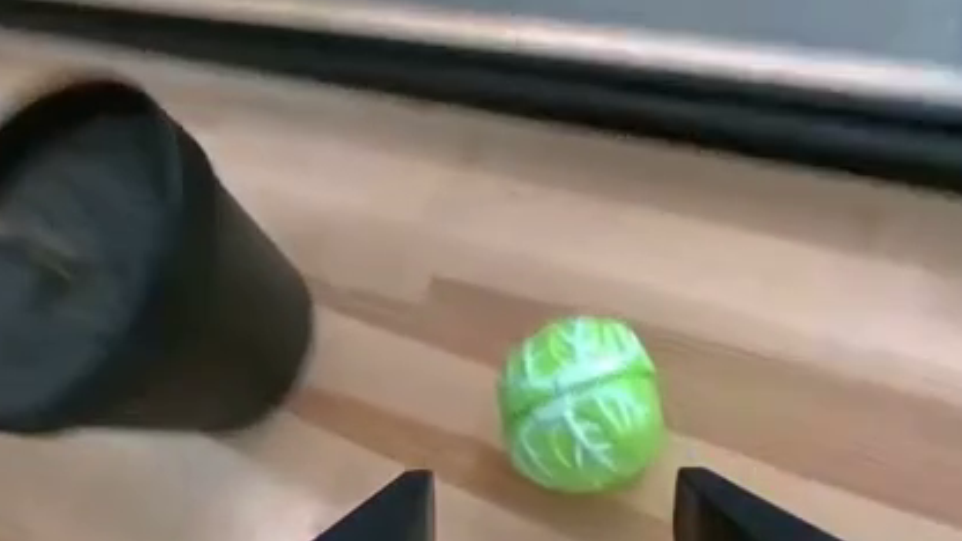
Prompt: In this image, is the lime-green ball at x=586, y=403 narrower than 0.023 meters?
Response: no

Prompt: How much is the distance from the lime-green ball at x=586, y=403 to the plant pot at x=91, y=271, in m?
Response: 0.16

